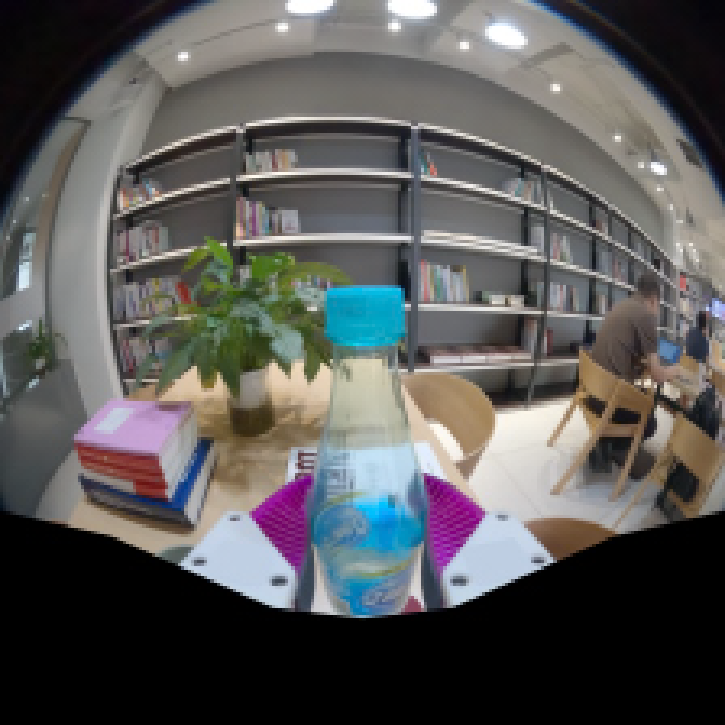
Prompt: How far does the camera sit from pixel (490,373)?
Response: It's 226.6 cm away.

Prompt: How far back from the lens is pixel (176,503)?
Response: 26.2 cm or so.

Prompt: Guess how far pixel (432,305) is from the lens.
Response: Somewhere near 168.9 cm.

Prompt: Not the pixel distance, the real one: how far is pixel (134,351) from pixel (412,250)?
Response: About 210.8 cm apart.

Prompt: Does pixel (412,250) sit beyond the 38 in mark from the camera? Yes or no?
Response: Yes

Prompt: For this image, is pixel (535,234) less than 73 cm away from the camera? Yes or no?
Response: No

